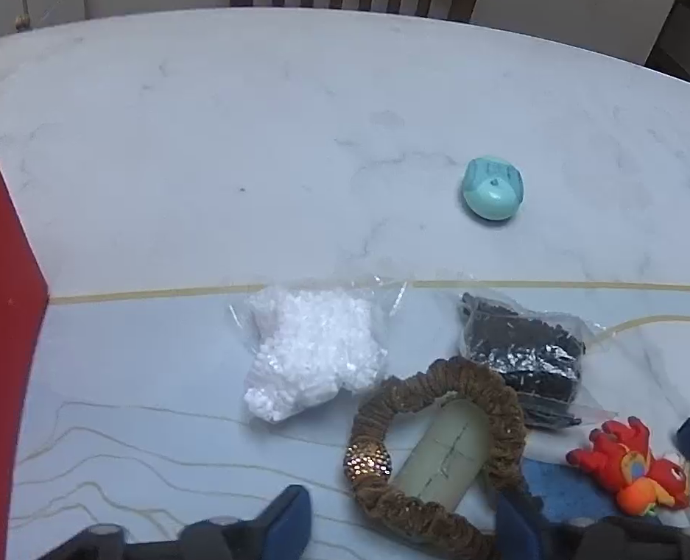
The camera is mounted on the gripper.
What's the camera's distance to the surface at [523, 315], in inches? The depth is 8 inches.
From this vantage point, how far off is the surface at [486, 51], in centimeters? Its depth is about 41 centimeters.
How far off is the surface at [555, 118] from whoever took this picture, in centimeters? Looks like 35 centimeters.
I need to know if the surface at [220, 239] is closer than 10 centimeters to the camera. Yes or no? No.
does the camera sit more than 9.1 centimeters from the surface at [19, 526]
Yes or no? Yes.
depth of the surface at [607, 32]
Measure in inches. That's 43 inches.
